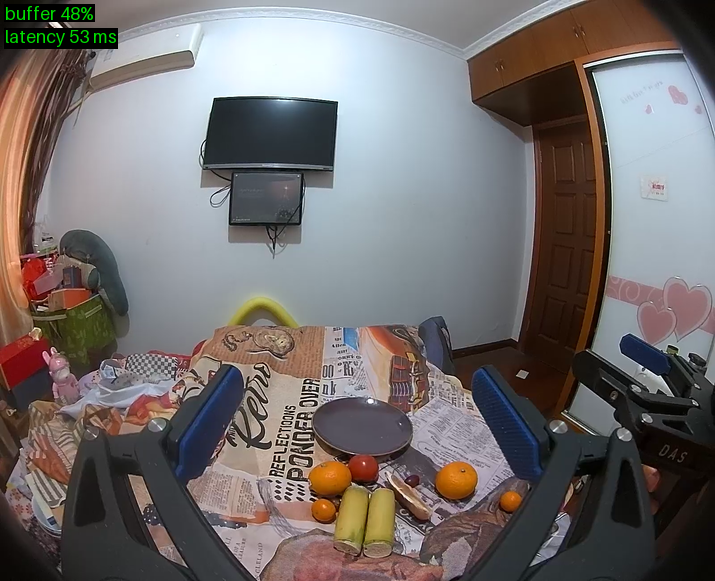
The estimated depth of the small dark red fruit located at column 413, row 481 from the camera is 348 mm.
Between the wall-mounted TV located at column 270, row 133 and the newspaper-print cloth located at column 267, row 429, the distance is 1396 mm.
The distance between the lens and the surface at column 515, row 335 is 2211 mm.
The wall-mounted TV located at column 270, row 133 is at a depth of 1261 mm.
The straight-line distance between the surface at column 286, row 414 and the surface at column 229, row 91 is 1681 mm.
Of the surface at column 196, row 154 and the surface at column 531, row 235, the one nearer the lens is the surface at column 196, row 154.
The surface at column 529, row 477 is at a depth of 59 mm.
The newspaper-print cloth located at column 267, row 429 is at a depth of 455 mm.
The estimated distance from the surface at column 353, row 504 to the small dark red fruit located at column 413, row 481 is 117 mm.
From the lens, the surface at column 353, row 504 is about 278 mm away.
